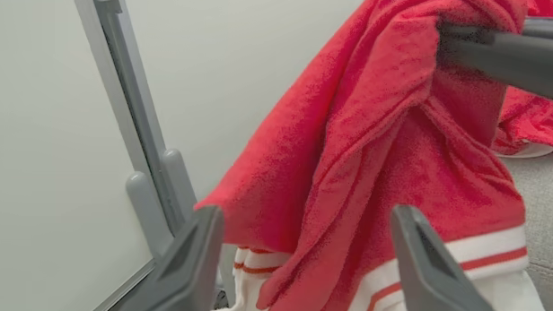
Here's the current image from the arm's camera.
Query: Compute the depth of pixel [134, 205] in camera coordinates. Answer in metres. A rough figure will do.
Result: ~0.72 m
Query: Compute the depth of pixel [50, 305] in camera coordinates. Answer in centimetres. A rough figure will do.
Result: ~63 cm
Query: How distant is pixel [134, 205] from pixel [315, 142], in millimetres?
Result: ~598 mm
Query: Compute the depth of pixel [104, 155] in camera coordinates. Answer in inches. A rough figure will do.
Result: ~26 in
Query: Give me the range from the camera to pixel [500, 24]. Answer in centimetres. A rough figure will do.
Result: ~16 cm
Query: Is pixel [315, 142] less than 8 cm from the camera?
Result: no
